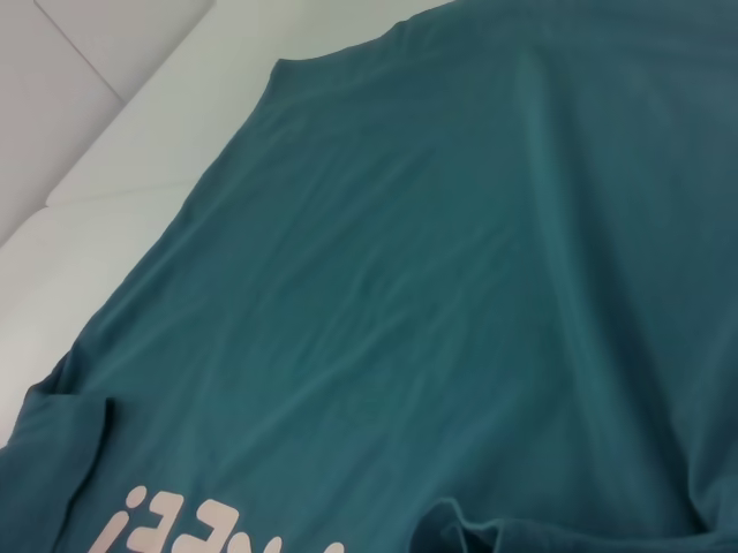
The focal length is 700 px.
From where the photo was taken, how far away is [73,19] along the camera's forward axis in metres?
0.95

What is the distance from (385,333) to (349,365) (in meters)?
0.03

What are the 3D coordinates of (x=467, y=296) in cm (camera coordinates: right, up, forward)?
(4.8, -0.9, 36.6)

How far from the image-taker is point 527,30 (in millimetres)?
517

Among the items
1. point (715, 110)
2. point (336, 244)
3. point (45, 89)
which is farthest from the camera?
point (45, 89)

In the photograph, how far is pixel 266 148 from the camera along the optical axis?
63.0cm

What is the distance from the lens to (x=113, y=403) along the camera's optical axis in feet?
1.55

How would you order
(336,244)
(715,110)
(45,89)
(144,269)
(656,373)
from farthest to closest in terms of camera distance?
1. (45,89)
2. (144,269)
3. (336,244)
4. (715,110)
5. (656,373)

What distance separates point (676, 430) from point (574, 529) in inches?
2.06

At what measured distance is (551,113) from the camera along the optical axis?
43.3 cm

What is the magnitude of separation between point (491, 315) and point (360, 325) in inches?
3.25

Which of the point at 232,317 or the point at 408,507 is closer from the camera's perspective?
the point at 408,507

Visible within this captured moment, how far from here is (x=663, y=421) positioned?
0.860 feet

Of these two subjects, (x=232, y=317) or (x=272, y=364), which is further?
(x=232, y=317)

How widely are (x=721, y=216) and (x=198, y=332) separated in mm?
328

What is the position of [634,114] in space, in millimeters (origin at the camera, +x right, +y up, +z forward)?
(145, 93, 395)

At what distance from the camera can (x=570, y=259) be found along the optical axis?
13.39 inches

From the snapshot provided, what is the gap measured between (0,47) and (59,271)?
36.5 centimetres

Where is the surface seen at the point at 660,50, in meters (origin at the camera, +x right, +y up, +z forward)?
(0.169, 0.137, 0.420)

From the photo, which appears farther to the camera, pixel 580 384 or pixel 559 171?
pixel 559 171

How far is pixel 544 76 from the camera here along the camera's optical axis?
0.47 metres

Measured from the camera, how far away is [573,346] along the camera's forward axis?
1.005 feet

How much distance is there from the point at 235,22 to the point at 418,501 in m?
0.85
